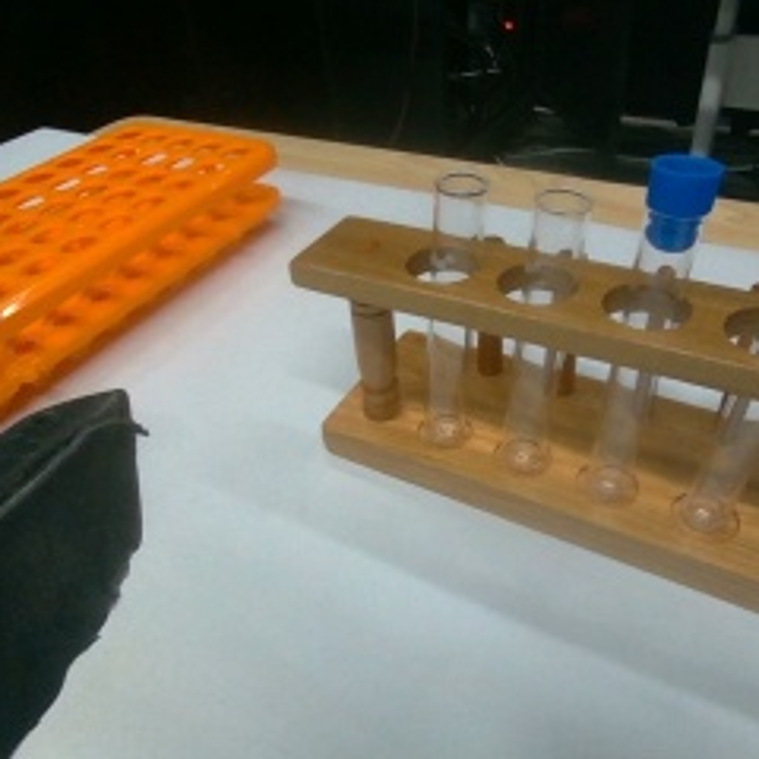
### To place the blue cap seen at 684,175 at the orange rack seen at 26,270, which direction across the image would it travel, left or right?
left

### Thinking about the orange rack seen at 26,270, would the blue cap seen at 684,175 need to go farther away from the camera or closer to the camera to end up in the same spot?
farther

